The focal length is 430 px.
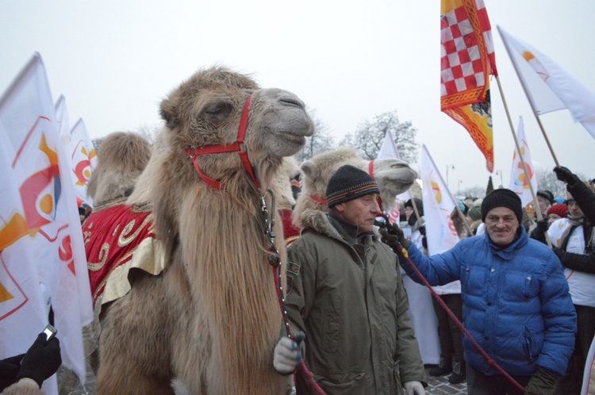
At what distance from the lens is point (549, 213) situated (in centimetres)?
617

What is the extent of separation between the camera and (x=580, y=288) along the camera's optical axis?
3.92 meters

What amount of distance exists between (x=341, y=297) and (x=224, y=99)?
4.12 ft

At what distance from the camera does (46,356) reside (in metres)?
1.63

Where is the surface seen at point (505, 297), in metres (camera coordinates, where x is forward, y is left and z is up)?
(3.07, -1.47, -0.70)

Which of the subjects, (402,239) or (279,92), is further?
(402,239)

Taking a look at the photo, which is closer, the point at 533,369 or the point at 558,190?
the point at 533,369

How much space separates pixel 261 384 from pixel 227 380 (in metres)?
0.18

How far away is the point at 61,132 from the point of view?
6.25 metres

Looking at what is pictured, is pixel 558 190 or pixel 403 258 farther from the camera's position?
pixel 558 190

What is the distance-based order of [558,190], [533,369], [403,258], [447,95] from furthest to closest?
[558,190] → [447,95] → [403,258] → [533,369]

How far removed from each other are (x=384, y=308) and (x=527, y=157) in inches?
208

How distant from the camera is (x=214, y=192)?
2.17m

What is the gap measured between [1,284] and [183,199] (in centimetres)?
85

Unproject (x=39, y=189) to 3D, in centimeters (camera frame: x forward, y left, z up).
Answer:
(216, 129, 4)

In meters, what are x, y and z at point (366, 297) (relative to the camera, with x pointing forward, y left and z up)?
(2.50, -0.40, -0.58)

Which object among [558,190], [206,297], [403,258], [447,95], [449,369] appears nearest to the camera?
[206,297]

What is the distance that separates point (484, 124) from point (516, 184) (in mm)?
3410

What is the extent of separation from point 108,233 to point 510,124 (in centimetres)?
337

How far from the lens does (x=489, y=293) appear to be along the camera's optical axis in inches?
124

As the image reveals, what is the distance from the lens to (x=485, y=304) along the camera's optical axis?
10.4 feet

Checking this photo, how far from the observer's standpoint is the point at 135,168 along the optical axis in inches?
153

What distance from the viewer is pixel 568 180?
3455 mm
